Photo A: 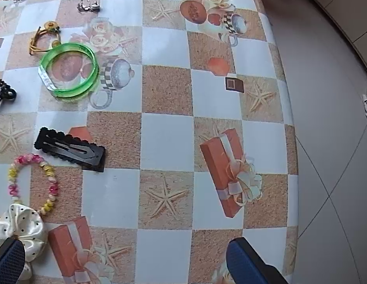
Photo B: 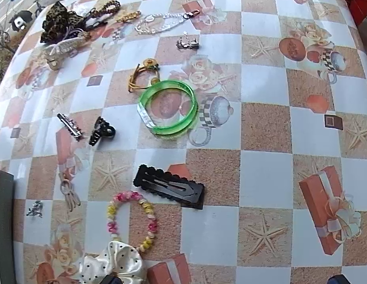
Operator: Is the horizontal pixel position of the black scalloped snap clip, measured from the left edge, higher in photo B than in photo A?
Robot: Yes
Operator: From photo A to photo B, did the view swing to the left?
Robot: Yes
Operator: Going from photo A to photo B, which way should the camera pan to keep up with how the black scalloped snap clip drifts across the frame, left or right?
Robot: Right
